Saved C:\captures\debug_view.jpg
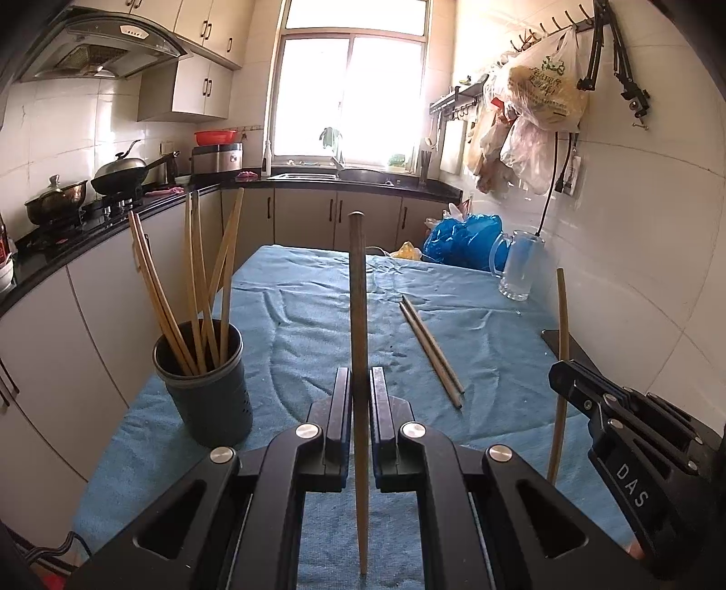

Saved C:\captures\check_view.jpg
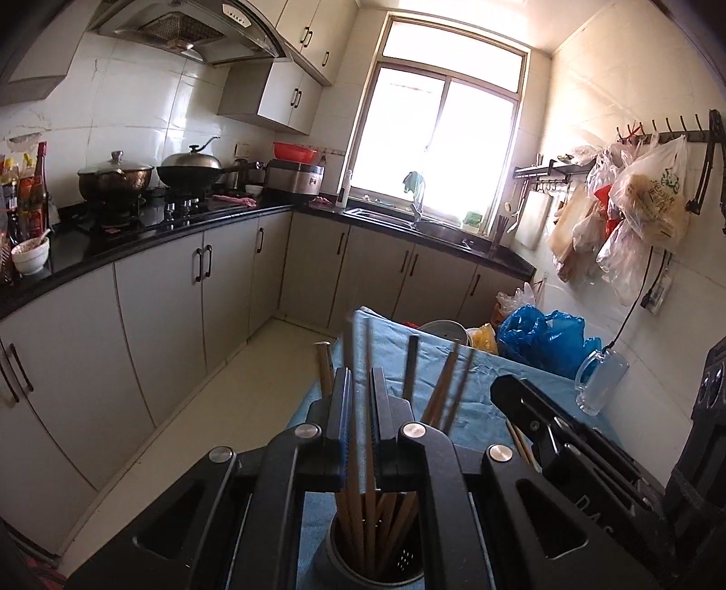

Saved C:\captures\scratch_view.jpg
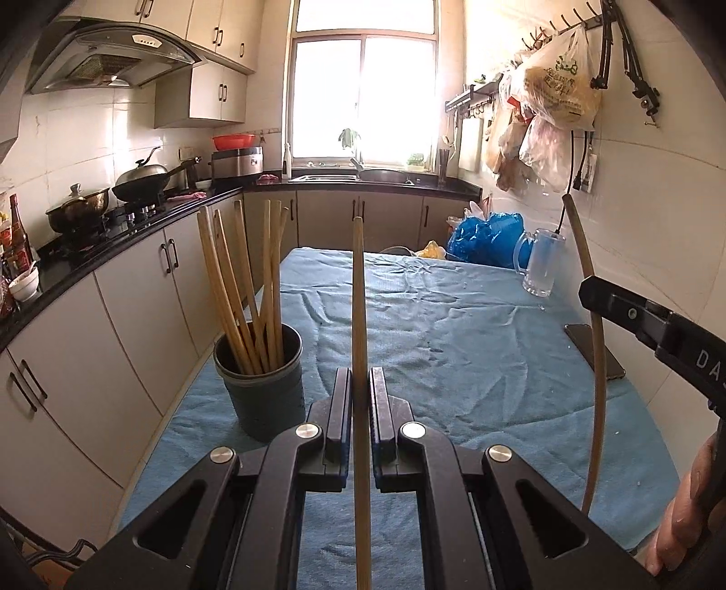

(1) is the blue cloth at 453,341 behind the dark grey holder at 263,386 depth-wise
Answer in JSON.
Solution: {"answer": true}
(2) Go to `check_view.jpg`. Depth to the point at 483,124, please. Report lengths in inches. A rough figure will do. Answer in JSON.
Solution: {"answer_in": 64}
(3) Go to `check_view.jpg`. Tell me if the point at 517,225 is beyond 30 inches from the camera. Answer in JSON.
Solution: {"answer": true}
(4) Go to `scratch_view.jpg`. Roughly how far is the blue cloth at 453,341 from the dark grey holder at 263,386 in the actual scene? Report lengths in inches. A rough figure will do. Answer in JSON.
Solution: {"answer_in": 12}
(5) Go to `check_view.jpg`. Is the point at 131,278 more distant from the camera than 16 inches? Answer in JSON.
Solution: {"answer": true}
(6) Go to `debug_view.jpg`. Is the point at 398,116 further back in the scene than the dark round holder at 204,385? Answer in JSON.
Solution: {"answer": true}
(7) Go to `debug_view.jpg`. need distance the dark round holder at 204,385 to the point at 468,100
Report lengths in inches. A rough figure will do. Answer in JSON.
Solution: {"answer_in": 67}
